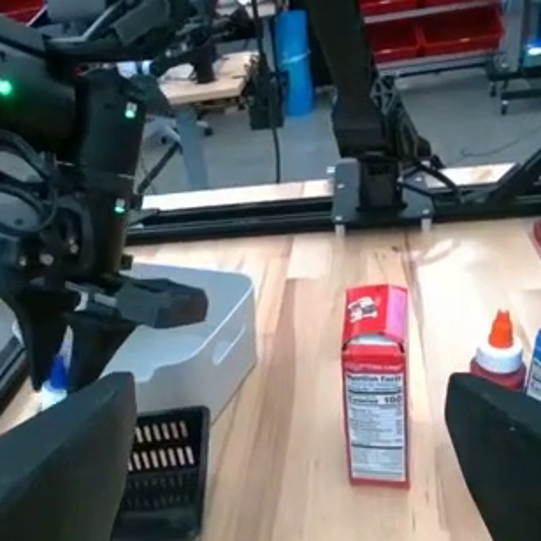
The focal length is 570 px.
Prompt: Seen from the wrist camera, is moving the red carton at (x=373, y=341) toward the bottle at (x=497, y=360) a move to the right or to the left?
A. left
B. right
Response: B

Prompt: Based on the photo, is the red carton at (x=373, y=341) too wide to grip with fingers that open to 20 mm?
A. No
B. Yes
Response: B

